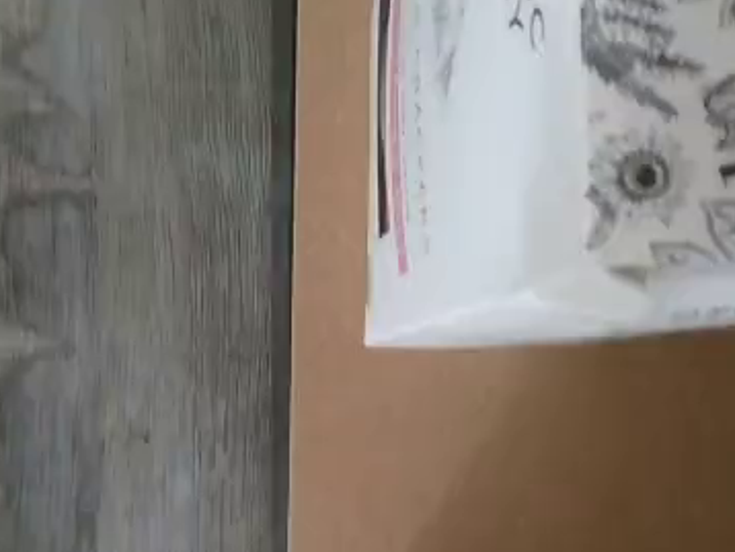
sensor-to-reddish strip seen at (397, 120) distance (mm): 275
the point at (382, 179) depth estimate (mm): 295
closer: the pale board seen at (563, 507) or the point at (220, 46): pale board seen at (563, 507)
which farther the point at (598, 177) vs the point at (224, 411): point at (224, 411)
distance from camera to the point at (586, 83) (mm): 161
